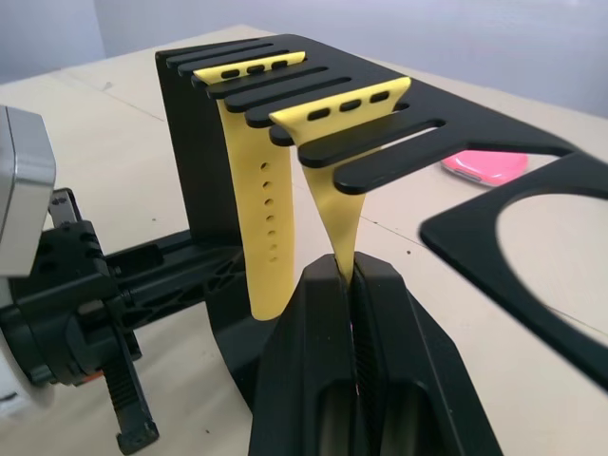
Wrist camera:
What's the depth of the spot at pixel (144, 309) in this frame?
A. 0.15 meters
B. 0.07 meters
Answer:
A. 0.15 meters
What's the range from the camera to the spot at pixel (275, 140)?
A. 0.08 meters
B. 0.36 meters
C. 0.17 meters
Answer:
A. 0.08 meters
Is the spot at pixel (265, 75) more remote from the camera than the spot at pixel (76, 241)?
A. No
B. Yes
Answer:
A. No
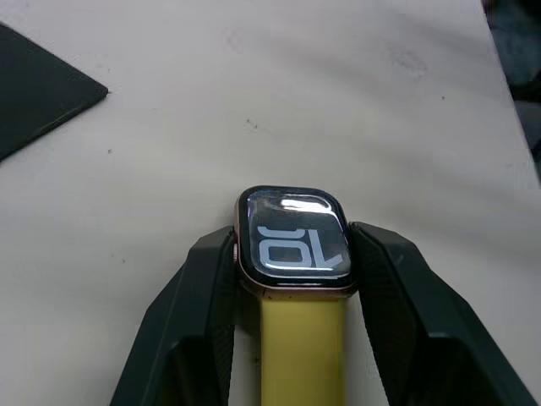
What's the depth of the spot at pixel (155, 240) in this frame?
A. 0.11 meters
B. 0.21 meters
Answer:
A. 0.11 meters
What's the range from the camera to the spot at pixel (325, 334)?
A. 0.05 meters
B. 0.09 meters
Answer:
B. 0.09 meters
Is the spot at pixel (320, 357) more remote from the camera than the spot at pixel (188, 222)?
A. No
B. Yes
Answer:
A. No
